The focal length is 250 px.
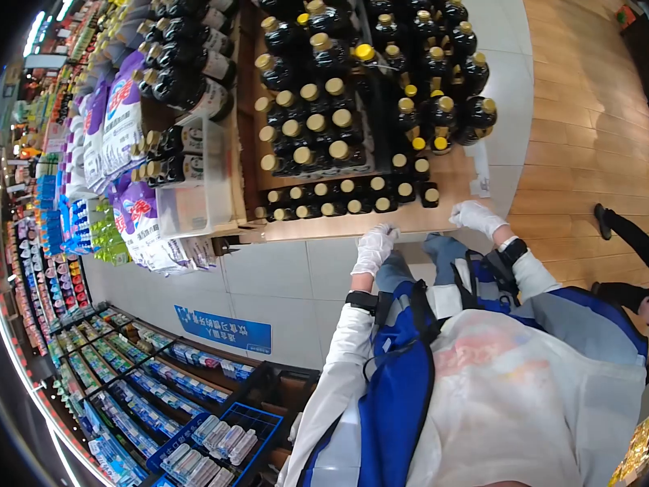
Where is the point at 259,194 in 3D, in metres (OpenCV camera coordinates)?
(-0.209, -0.154, 0.771)

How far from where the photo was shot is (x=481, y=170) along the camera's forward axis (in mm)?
702

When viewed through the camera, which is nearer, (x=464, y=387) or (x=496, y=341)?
(x=464, y=387)

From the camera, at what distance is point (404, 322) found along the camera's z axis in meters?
0.44

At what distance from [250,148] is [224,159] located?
0.419 feet

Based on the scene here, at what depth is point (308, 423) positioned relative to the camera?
280 mm

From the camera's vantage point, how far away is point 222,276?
6.693 ft

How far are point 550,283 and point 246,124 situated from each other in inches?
36.63

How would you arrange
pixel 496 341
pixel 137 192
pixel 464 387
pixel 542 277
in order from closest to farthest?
pixel 464 387 < pixel 496 341 < pixel 542 277 < pixel 137 192

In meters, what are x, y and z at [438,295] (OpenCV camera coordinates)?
(0.222, 0.102, 0.443)

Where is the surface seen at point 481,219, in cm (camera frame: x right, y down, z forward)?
(32.1, -4.8, 43.6)

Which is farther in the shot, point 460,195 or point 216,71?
point 460,195

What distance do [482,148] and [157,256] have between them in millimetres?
1233

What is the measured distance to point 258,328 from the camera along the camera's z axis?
2.05 m

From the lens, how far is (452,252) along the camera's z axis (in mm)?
796

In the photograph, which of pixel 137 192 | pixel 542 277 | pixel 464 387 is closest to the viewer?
pixel 464 387

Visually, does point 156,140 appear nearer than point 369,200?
Yes

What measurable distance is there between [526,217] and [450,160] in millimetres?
998

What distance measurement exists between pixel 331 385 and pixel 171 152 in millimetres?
623

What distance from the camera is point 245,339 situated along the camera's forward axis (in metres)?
2.11

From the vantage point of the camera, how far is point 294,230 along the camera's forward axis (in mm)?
964

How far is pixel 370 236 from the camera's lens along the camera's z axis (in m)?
0.55

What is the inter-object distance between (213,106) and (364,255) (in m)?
0.56
